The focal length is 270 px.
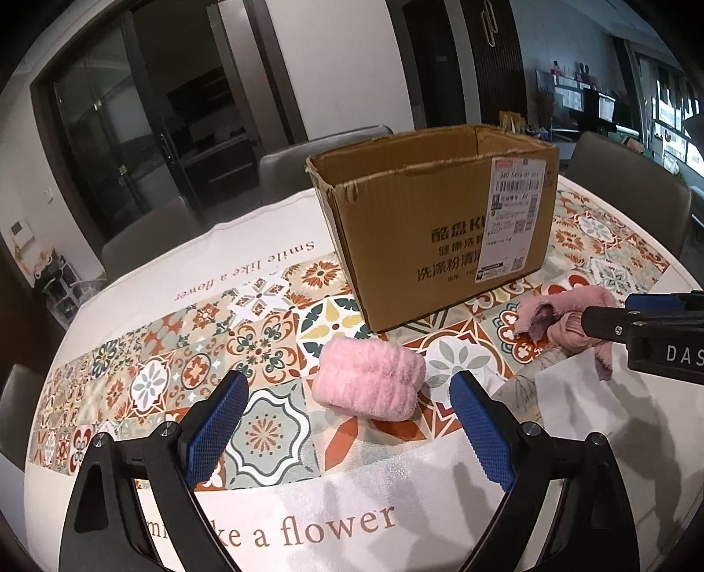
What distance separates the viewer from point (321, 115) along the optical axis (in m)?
1.128

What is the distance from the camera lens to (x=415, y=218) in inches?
7.39

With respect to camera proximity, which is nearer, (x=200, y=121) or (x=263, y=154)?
(x=263, y=154)

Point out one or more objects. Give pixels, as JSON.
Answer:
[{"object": "fluffy pink band", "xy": [368, 379]}]

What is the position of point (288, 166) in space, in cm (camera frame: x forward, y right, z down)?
(60.4, -15.0, -33.1)

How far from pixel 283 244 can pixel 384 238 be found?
289 mm

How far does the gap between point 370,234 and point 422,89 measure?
3689mm

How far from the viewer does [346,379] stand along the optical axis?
175 millimetres

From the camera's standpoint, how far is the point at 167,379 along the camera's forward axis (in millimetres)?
281

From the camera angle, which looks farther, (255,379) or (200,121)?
(200,121)

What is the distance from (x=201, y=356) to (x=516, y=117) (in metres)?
2.689

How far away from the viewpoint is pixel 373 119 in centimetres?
119.5

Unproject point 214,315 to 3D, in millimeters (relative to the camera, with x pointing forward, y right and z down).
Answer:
(350, -190, 23)

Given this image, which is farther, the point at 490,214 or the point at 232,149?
the point at 232,149

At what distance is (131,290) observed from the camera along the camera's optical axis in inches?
19.97

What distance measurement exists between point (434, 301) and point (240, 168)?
3.301 meters

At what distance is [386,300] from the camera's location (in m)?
0.236

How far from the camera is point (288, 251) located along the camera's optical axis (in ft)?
1.385
